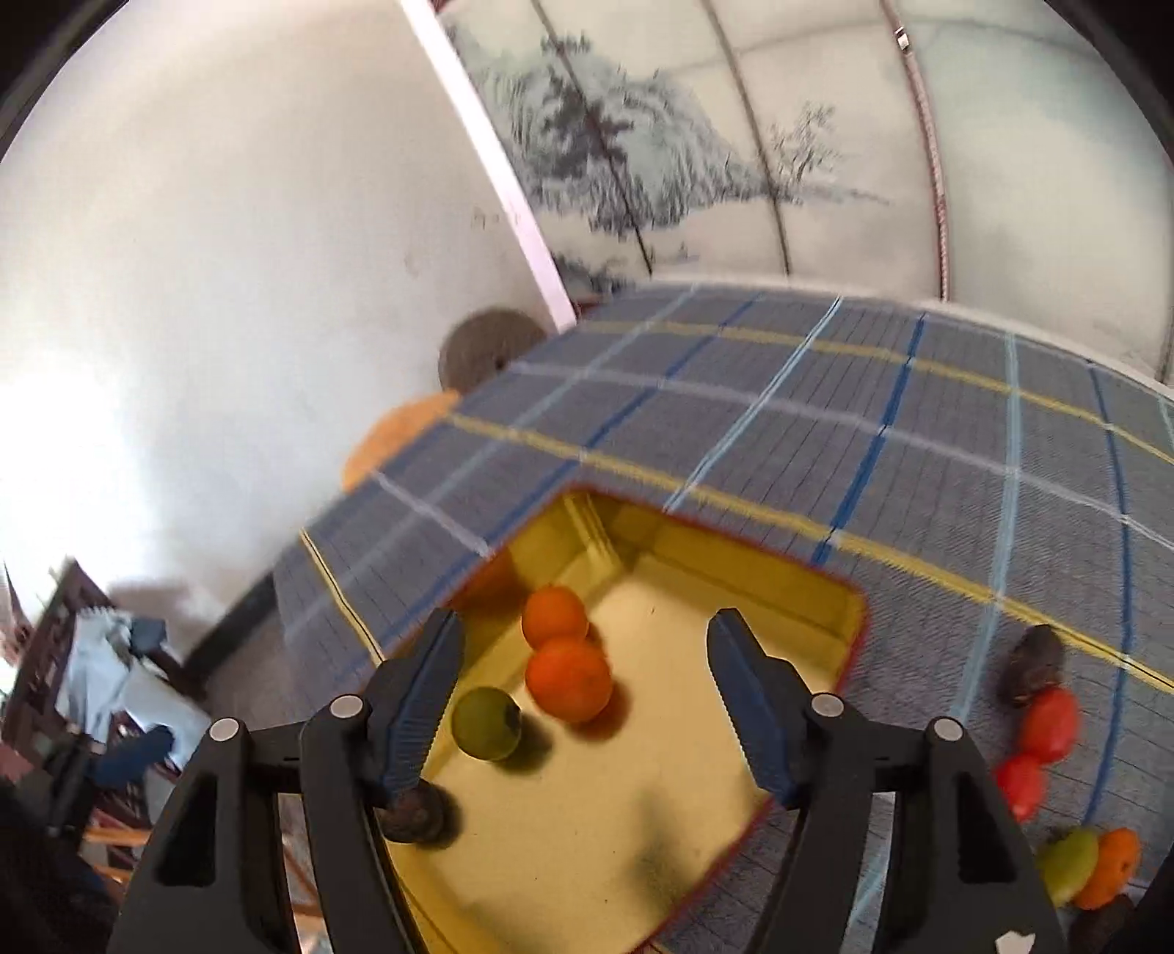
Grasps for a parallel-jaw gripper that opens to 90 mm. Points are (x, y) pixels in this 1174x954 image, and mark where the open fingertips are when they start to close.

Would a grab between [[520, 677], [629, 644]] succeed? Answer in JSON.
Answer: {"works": true}

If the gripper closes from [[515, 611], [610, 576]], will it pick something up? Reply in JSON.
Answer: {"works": false, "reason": "slips"}

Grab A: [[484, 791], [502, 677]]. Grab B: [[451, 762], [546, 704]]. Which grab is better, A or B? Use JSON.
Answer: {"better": "A", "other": "blocked"}

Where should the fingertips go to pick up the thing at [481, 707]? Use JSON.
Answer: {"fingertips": [[495, 787], [502, 682]]}

